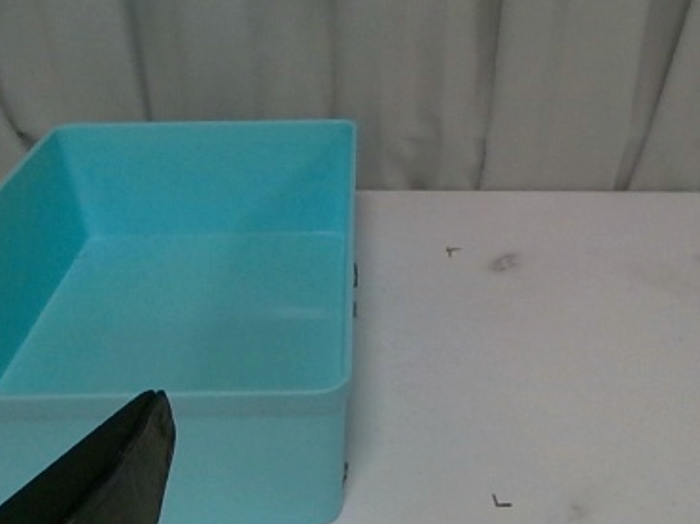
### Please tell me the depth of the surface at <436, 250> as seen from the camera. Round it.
0.62 m

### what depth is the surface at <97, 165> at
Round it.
0.60 m

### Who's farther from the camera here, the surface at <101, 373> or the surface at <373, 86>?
the surface at <373, 86>

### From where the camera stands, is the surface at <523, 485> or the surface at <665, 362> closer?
the surface at <523, 485>

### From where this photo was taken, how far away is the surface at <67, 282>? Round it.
0.58 m

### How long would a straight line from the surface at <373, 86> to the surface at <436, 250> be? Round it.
0.15 m

